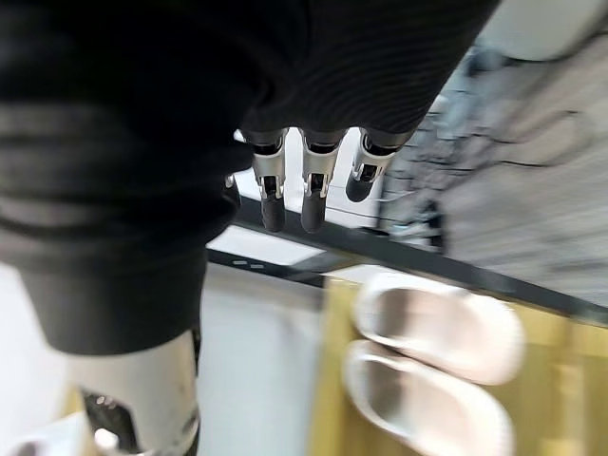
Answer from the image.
Q1. Which would the camera see as farther away: the point at (485, 126) or the point at (163, 419)?
A. the point at (163, 419)
B. the point at (485, 126)
A1. B. the point at (485, 126)

Q2. Give me the depth of the point at (159, 357).
A. 1.8 cm
B. 6.1 cm
C. 3.3 cm
D. 1.0 cm
A2. B. 6.1 cm

Q3. So how far away from us is the point at (494, 161) in this picture?
A. 79.6 cm
B. 45.1 cm
C. 140.3 cm
D. 25.6 cm
A3. A. 79.6 cm

Q4. When you look at this picture and think about how far things are from the camera, which would you say is nearer, the point at (325, 186) or the point at (146, 408)?
A. the point at (146, 408)
B. the point at (325, 186)
A4. A. the point at (146, 408)

Q5. How far back from the lens is the point at (159, 347)?
A. 3.6 cm
B. 1.3 cm
C. 2.2 cm
D. 6.0 cm
A5. D. 6.0 cm

Q6. Measure the point at (159, 347) to the point at (325, 186), straight line.
A. 10.6 cm
B. 22.1 cm
A6. A. 10.6 cm

